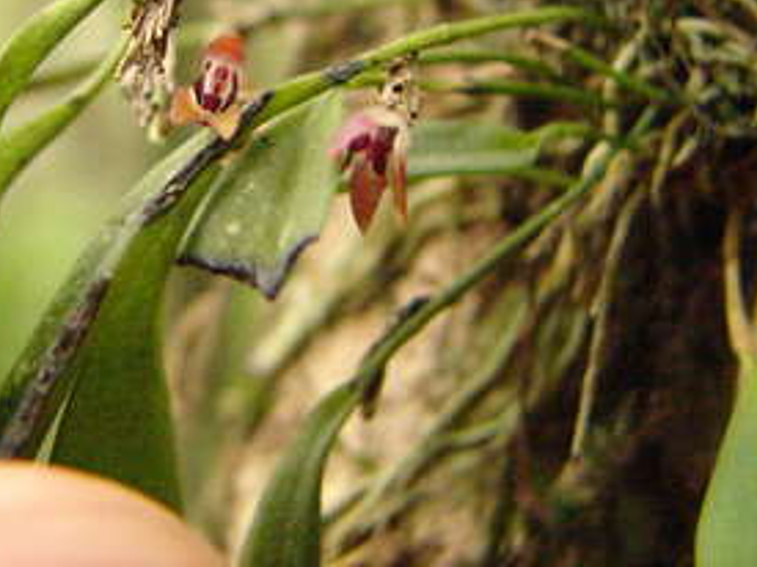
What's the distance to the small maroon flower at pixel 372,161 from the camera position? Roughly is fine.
approx. 10 centimetres
